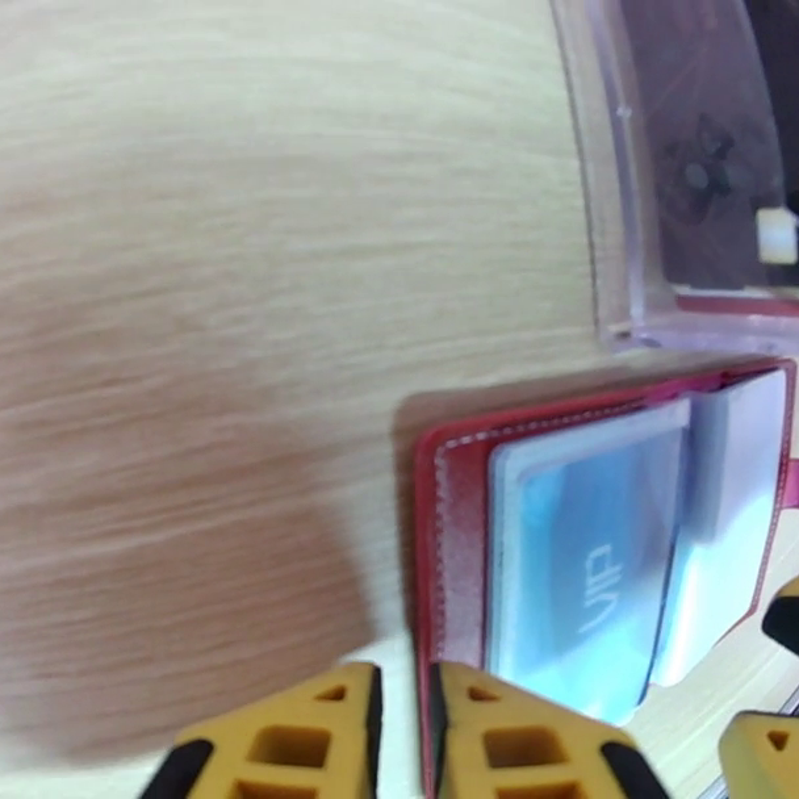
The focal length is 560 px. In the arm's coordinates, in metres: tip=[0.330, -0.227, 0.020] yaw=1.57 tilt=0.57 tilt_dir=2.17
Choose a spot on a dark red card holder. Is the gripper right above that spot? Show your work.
Dark red card holder: at (454, 552)
Spot straight below the gripper: (382, 647)
Gap right in the image ≈ 0.012 m
Gap up in the image ≈ 0.020 m
Image right, in the arm's axes = (cos(yaw), sin(yaw)) = (cos(1.57), sin(1.57)) = (0.001, 1.000)
Image up, in the arm's axes = (-sin(yaw), cos(yaw)) = (-1.000, 0.001)
Move = gap right × image right + gap up × image up = 0.012 × (0.001, 1.000) + 0.020 × (-1.000, 0.001) = (-0.020, 0.012) m
Target = tip + move = (0.330, -0.227) + (-0.020, 0.012) = (0.310, -0.215) m
Length of the move = √((-0.020)² + 0.012²) = 0.023 m
Lined up (within 0.02 m)? 0.023 ≥ 0.02, so no
